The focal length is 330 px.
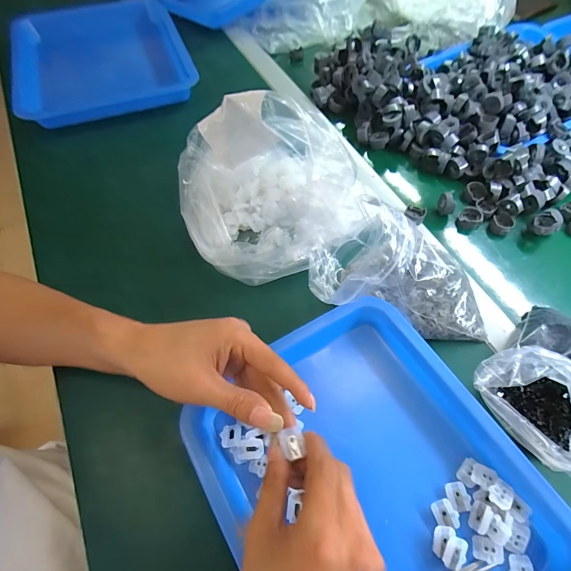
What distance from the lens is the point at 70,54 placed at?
72.3 centimetres

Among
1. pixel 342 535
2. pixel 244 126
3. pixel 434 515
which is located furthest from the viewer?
pixel 244 126

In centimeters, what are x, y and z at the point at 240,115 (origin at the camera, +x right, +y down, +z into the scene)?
(-4.4, -17.3, 37.4)

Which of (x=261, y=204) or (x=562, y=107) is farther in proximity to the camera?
(x=562, y=107)

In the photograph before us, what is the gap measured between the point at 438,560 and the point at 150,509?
8.97 inches

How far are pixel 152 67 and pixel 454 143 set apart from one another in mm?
593

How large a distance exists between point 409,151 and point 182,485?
51.1cm

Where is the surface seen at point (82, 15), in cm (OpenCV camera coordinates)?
(-34.4, -45.9, 66.3)

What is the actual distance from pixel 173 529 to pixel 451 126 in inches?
22.31

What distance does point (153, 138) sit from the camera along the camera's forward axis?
0.51m

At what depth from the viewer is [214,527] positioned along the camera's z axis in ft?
0.84

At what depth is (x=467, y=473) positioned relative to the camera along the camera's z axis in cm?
25.5

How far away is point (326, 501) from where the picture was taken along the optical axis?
17.2 cm

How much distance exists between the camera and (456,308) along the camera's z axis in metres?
0.31

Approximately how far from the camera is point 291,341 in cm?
31.4

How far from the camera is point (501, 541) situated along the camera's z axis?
0.22 m

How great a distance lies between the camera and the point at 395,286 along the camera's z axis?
0.35 metres

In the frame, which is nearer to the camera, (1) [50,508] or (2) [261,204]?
(1) [50,508]

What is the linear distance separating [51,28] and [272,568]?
89.7 cm

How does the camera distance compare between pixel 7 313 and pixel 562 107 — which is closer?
pixel 7 313

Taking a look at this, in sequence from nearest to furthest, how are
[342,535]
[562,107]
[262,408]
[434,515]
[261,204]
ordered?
[342,535] → [262,408] → [434,515] → [261,204] → [562,107]

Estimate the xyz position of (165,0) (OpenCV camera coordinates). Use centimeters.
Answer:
(-20.6, -49.5, 66.5)

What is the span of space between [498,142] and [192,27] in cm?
55.8
